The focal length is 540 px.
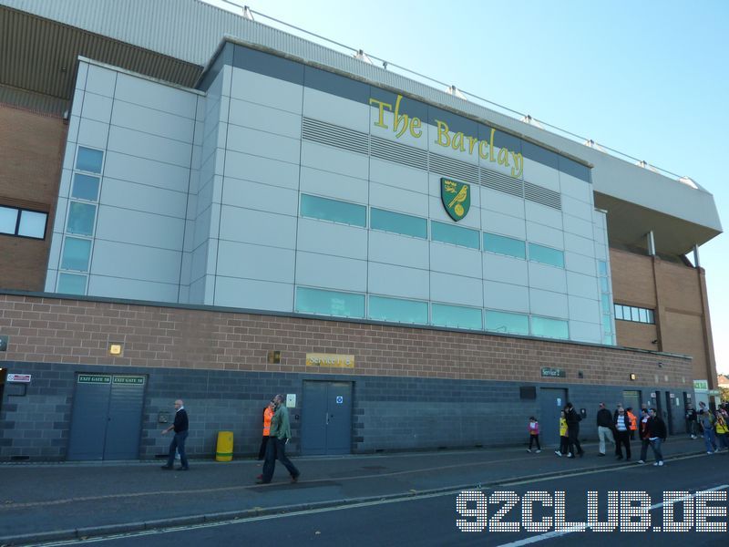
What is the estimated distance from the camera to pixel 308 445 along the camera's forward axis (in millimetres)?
17484

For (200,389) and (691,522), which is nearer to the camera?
(691,522)

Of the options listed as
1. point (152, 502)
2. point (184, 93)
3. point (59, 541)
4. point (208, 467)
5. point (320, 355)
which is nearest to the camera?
point (59, 541)

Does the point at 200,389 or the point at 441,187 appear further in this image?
the point at 441,187

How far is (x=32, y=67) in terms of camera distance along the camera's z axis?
76.5ft

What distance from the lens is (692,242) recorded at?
46.3 metres

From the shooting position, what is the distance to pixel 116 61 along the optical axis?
23.5m

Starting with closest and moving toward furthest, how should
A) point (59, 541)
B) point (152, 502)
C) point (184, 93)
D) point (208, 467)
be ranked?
1. point (59, 541)
2. point (152, 502)
3. point (208, 467)
4. point (184, 93)

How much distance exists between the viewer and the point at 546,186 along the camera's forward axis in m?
28.8

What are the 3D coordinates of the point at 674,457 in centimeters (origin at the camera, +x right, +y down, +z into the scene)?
(1064, 630, 1852)

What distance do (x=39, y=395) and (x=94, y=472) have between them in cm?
302

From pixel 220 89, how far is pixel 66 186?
6585 mm

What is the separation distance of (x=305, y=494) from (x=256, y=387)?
673 cm

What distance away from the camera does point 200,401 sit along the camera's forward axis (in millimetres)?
15984

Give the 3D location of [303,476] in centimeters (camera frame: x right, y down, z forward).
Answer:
(-145, 484, 1288)

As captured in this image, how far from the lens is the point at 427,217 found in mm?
23594

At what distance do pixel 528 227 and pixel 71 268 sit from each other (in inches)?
796

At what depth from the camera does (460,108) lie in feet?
105

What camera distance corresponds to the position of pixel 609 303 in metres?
34.4

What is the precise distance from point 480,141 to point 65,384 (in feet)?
67.7

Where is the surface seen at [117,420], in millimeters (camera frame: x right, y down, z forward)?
(-6915, 4114, 15094)

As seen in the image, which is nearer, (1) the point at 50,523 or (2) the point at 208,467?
(1) the point at 50,523

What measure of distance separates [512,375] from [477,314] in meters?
3.04
